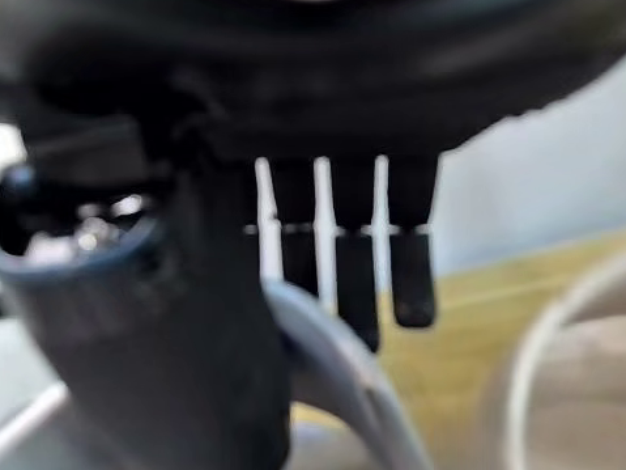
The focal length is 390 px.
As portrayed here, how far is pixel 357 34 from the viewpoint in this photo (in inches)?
1.88

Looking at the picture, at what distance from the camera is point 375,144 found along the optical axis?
6.8cm

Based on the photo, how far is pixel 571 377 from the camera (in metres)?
0.14

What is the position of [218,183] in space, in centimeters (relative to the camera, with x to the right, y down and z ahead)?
(-1.6, -0.9, 6.9)

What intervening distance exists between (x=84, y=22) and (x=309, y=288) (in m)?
0.09

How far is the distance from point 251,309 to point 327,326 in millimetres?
30

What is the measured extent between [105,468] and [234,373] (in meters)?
0.13

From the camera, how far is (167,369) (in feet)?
0.22

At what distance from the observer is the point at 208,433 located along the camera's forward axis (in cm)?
7.7

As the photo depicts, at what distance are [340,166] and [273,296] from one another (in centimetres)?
4.1

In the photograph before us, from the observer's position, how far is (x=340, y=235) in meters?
0.12

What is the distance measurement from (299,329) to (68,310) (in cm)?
5.5

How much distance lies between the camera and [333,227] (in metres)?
0.13

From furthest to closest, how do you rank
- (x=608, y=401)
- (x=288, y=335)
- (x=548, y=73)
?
(x=608, y=401), (x=288, y=335), (x=548, y=73)

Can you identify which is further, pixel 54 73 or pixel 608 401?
pixel 608 401

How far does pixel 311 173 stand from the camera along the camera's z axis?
0.12m

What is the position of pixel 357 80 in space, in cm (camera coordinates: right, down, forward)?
(0.6, -2.1, 5.3)

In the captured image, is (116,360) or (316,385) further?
(316,385)

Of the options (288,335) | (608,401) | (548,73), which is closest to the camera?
(548,73)

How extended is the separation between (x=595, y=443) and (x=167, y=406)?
0.14 m

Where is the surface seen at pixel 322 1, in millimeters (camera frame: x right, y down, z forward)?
(1, -28, 46)

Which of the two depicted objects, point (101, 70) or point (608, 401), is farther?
point (608, 401)

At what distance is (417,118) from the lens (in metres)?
0.06
